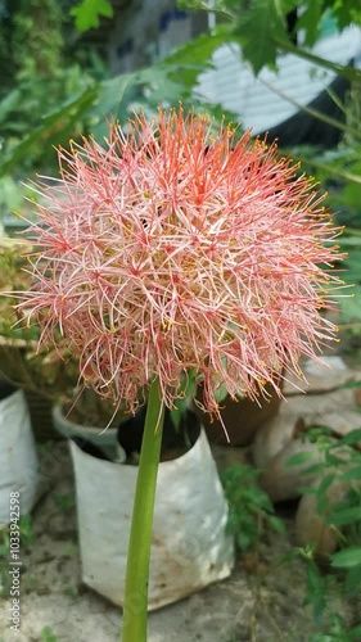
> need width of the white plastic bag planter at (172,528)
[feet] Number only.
0.7
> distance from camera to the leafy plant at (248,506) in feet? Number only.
4.4
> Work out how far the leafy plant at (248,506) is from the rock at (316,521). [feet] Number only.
0.3
